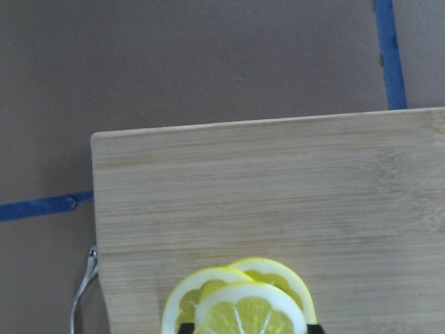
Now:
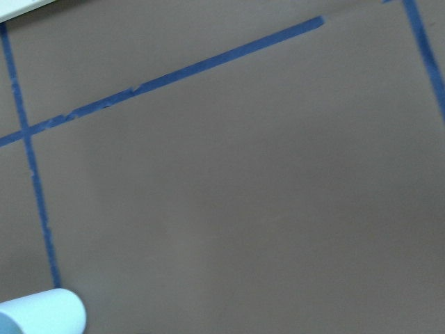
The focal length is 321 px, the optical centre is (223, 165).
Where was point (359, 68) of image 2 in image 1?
out of view
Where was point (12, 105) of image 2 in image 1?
out of view
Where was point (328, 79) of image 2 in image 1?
out of view
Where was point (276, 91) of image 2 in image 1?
out of view
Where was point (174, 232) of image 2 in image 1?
out of view
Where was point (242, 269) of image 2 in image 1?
out of view
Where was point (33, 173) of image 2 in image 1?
out of view
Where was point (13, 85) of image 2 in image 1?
out of view
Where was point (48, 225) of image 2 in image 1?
out of view
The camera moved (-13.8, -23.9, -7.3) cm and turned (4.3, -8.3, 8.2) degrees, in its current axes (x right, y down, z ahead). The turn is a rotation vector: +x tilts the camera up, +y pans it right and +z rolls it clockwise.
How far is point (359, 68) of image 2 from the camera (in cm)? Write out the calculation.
In image 1: out of view, so can't triangulate
Estimated depth ≈ 28.7 cm
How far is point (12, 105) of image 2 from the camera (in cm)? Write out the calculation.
In image 1: out of view, so can't triangulate
Estimated depth ≈ 35.2 cm
